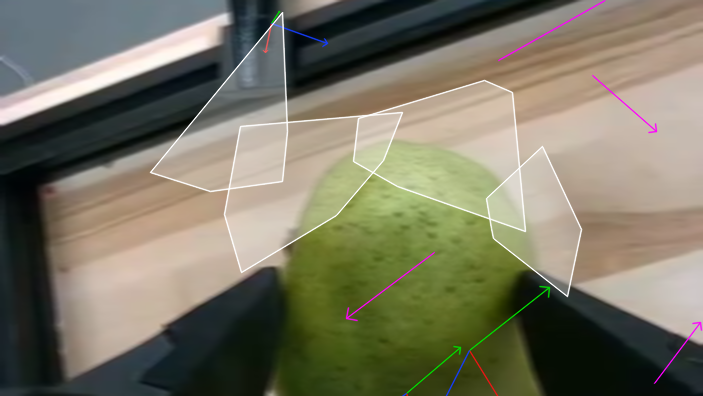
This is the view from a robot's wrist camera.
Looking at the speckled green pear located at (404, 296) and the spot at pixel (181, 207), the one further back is the spot at pixel (181, 207).
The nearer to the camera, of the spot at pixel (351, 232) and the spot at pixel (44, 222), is the spot at pixel (351, 232).
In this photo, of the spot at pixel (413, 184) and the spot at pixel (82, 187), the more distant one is the spot at pixel (82, 187).
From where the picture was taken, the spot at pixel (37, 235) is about 19.1 cm away.
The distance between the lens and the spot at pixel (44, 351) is 17.7 cm.
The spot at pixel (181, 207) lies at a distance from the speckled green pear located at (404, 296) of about 11.7 cm.
